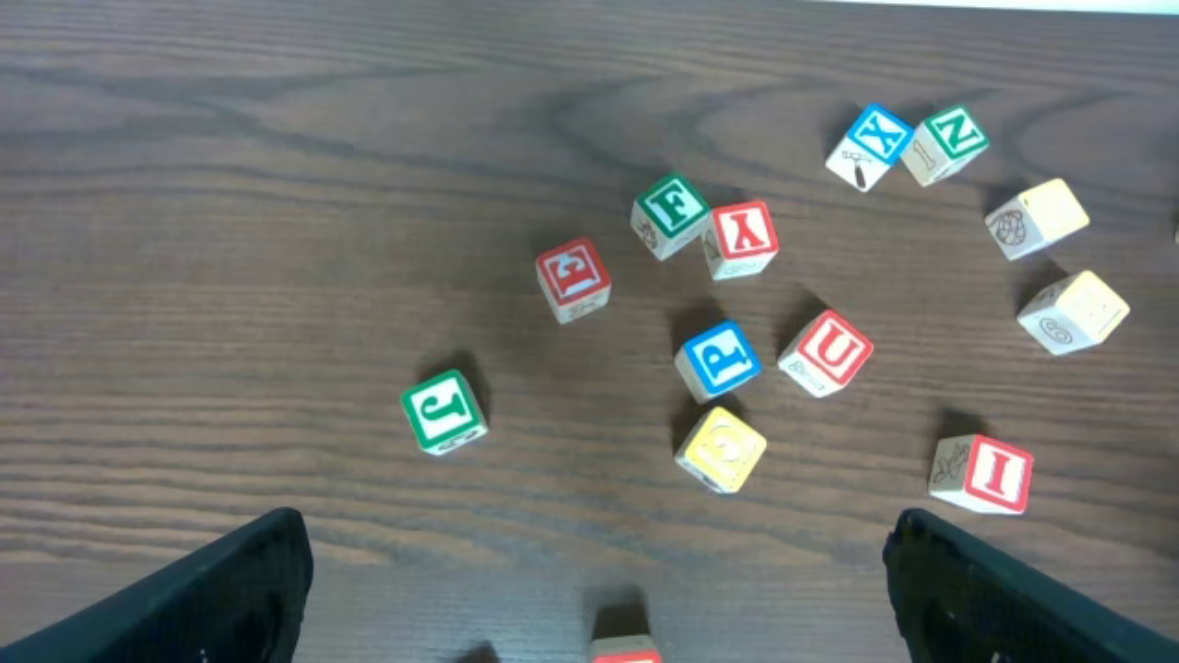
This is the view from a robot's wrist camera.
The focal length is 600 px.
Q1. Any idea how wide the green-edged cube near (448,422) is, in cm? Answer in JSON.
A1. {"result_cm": 3.1}

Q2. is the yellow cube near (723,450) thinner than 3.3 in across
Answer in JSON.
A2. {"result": true}

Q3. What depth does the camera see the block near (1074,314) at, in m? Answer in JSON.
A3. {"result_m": 0.308}

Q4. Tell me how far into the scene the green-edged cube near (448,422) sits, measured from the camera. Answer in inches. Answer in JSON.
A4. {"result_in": 11.1}

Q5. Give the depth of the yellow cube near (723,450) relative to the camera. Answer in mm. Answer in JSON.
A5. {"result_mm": 283}

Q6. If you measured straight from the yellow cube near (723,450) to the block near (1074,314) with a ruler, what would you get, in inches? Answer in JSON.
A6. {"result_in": 8.0}

